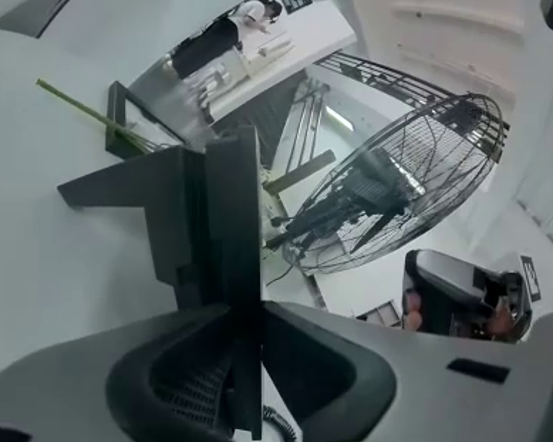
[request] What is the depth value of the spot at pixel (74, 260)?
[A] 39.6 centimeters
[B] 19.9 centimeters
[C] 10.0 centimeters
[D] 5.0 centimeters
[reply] C
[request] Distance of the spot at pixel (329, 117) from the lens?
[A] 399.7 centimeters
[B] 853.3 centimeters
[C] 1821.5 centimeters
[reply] A
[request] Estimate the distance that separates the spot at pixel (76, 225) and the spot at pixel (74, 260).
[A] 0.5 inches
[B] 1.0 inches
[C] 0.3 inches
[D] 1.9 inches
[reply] B
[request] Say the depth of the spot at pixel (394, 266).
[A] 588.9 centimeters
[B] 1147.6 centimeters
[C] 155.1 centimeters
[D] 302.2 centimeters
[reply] D
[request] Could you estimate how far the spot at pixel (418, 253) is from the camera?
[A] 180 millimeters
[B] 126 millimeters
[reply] A
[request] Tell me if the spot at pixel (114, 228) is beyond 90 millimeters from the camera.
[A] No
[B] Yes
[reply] B
